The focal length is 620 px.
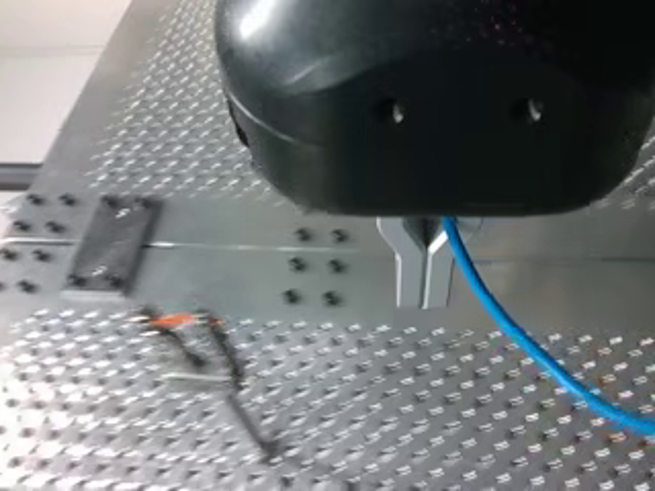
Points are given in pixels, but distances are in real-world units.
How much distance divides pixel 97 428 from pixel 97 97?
357 mm

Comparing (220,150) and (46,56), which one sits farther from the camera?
(46,56)

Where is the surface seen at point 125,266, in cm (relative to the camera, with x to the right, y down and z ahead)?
(-15.7, 1.7, 50.1)

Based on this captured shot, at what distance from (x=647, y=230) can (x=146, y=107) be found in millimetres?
469

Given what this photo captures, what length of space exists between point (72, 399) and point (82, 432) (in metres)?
0.027

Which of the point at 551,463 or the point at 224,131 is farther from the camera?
the point at 224,131

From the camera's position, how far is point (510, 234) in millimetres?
476

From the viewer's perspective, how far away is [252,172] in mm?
555

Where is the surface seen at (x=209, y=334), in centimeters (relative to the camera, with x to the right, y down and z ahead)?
(-5.1, 3.9, 27.4)

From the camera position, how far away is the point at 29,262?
524 mm

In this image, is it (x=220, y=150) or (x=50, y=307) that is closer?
(x=50, y=307)

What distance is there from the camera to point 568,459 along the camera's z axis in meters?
0.366

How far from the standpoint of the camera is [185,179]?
0.560m

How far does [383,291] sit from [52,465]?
248mm

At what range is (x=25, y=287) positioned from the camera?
50.5 cm

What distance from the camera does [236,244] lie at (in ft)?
1.660

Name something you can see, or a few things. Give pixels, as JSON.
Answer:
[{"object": "blue cable", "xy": [535, 350]}]

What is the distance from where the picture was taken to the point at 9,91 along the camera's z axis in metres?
1.808
